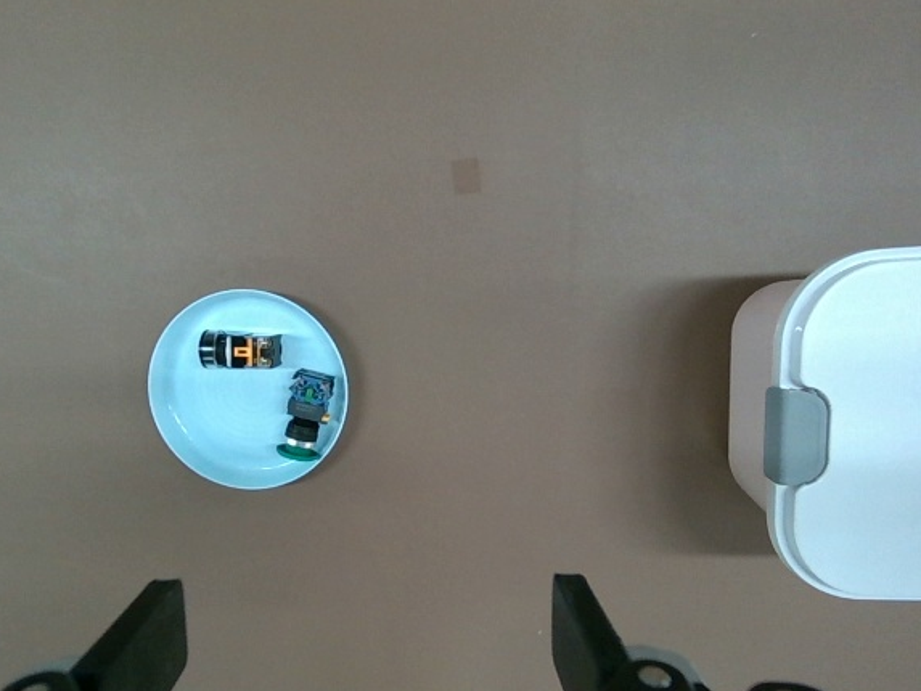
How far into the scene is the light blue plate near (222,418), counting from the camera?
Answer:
roughly 583 mm
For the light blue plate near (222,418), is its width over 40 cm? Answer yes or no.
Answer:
no
